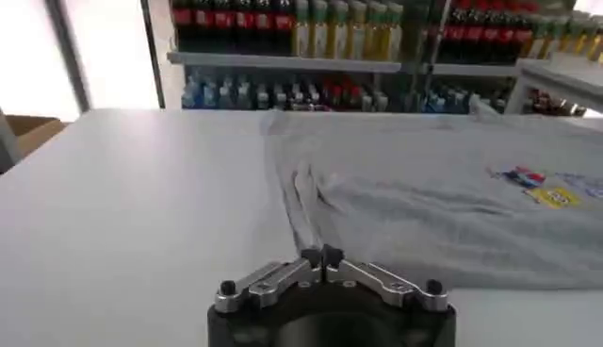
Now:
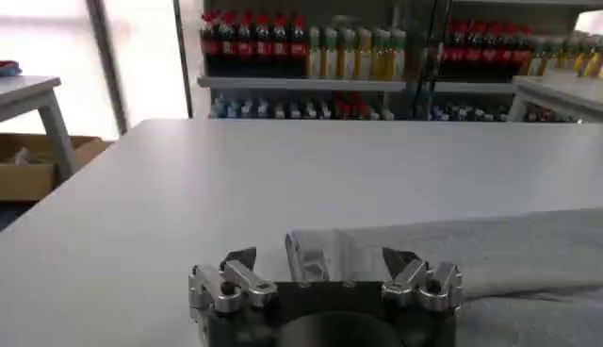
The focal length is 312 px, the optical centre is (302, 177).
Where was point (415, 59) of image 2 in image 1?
[413, 37]
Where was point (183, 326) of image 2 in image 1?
out of view
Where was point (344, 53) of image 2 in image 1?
[335, 28]
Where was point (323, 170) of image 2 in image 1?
[333, 188]
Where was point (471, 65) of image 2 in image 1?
[471, 45]
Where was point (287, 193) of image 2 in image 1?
[289, 230]
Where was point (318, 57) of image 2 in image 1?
[307, 32]
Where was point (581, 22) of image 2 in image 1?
[580, 0]
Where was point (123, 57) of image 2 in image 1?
[81, 26]
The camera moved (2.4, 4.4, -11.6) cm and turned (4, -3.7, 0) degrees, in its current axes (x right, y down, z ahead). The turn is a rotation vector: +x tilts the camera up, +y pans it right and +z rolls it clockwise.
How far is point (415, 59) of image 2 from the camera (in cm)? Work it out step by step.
Match in image 1: (413, 37)
Lens distortion: small
Corrected for the turn = (413, 37) rotated by (-4, 3.7, 0) degrees = (433, 59)
Disparity in x = 433 - 415 = 18 px
Pixels from centre = 433 - 302 = 131 px
Depth = (focal length × move right - pixels from centre × move ahead) / disparity = (312 × 2.4 - 131 × (-11.6)) / 18 = (748.8 - (-1519.6)) / 18 = 2268.4 / 18 = 126.0 cm
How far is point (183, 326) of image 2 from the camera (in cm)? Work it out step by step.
Match in image 1: out of view, so can't triangulate
Estimated depth ≈ 21.4 cm
